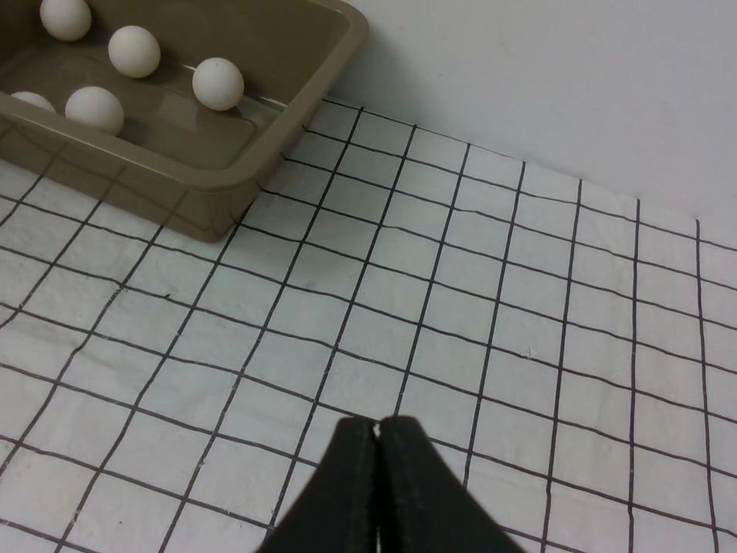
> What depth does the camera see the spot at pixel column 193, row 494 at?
36.5 centimetres
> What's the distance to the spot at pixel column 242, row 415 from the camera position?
39.8 centimetres
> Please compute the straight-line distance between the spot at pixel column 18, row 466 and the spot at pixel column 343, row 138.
33.7 centimetres
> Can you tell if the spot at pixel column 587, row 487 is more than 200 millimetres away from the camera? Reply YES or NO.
YES
